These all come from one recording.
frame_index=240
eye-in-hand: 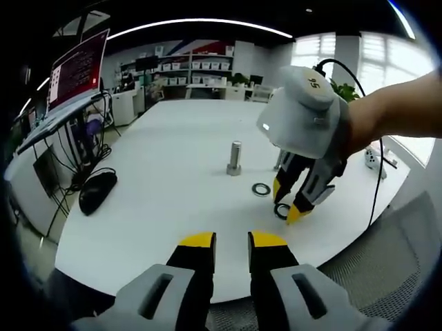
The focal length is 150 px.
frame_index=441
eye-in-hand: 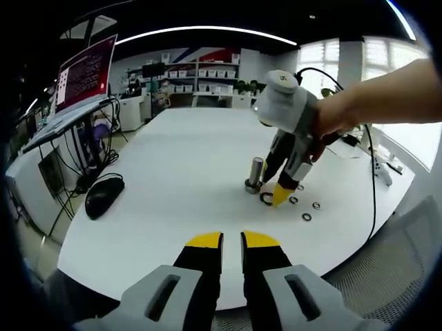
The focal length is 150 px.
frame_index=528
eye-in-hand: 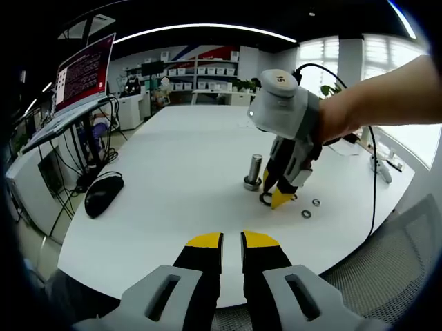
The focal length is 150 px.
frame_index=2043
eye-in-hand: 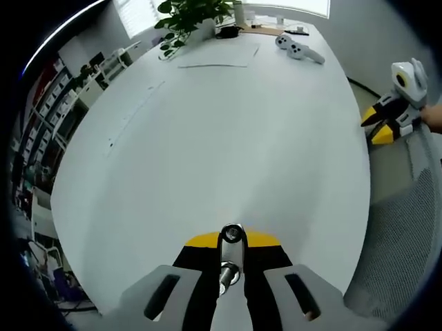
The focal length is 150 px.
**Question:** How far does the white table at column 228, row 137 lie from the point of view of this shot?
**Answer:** 247 millimetres.

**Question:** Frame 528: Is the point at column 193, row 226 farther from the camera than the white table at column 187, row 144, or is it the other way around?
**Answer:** The white table at column 187, row 144.

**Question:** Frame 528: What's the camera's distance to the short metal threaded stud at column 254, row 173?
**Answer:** 265 millimetres.

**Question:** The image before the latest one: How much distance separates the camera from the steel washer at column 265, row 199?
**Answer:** 260 millimetres.

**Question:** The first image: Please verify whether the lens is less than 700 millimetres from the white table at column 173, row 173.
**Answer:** Yep.

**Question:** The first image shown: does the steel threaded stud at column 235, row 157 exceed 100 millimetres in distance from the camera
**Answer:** Yep.

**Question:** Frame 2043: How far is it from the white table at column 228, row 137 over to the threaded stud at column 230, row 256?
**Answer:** 187 millimetres.

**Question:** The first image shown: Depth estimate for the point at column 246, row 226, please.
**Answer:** 203 millimetres.

